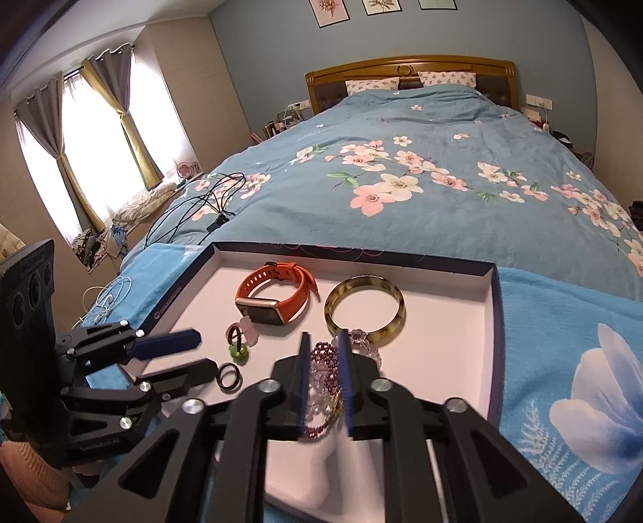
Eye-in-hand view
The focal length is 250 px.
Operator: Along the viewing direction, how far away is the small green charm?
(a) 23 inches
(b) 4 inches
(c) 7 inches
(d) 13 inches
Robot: c
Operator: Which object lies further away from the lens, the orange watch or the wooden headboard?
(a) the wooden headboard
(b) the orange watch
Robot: a
